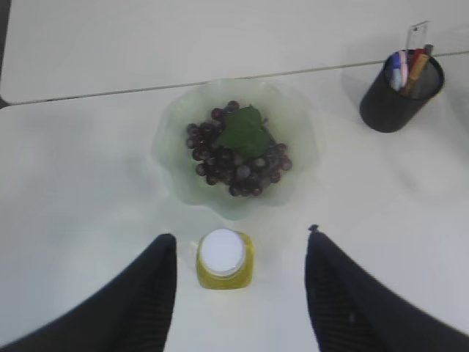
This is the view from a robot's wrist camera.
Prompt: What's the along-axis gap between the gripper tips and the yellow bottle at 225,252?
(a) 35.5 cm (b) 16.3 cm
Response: (b) 16.3 cm

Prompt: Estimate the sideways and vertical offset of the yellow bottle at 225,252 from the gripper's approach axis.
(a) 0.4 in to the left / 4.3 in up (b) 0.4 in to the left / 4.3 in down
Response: (b) 0.4 in to the left / 4.3 in down

